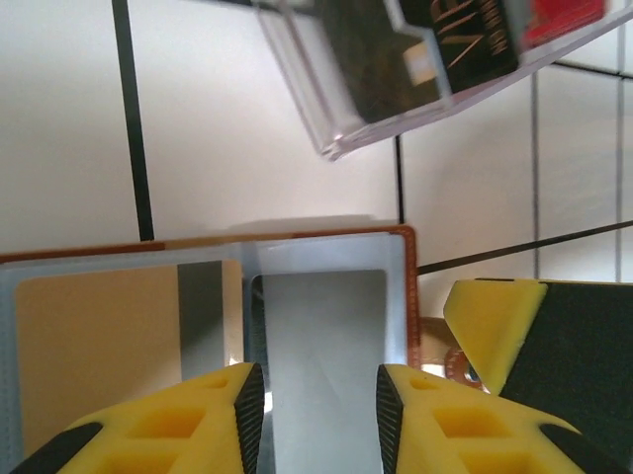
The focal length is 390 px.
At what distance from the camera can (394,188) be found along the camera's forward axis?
162mm

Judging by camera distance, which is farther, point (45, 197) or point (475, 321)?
point (475, 321)

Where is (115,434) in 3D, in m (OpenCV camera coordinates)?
(-0.031, 0.031, 0.060)

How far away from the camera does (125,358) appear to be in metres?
0.10

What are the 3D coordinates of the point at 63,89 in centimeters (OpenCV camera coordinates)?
(-6.6, -4.0, 10.2)

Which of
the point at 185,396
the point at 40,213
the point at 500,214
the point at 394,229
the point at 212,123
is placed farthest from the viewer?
the point at 500,214

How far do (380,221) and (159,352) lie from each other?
95 mm

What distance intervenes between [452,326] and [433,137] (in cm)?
8.4

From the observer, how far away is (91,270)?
96 mm

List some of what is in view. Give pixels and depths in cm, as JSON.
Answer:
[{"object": "wallet", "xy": [407, 296], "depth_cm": 15.9}, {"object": "box", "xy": [326, 109], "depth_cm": 14.3}]

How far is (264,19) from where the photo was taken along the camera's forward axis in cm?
12.9

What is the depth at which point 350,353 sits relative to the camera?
143mm

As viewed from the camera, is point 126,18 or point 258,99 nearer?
point 126,18

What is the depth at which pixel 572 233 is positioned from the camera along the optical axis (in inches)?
9.31

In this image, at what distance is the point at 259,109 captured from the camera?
13.0cm

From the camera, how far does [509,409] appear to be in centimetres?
6.8

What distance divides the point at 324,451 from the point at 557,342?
8.8cm

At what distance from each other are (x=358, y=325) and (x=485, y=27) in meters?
0.10
